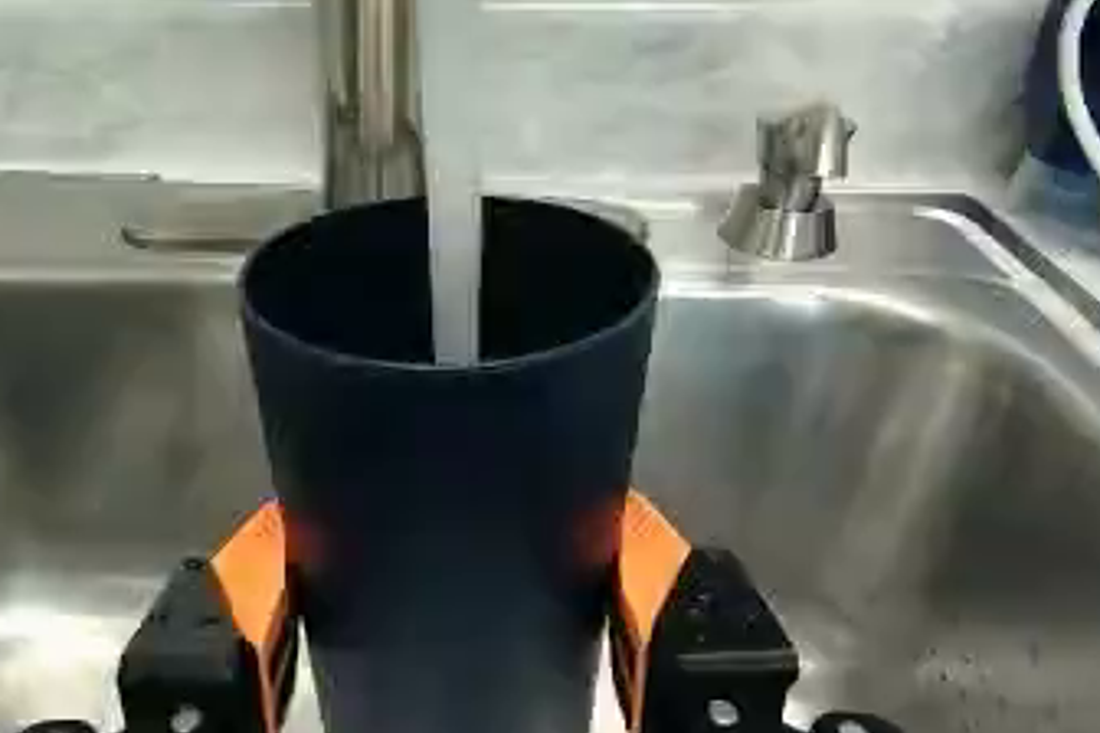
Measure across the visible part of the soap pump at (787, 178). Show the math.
Real size ≈ 6.4 cm
Edge pixels: (776, 256), (797, 110)
Apparent size = √((797 - 776)² + (256 - 110)²) = 148 px
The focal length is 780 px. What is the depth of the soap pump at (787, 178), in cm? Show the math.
Depth = focal length × real size / apparent size = 780 × 6.4 / 148 = 33.7 cm
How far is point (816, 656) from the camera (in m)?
0.390
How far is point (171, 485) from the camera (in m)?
0.415
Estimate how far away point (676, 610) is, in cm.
13.3
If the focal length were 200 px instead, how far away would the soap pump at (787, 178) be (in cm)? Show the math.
Depth = focal length × real size / apparent size = 200 × 6.4 / 148 = 8.6 cm
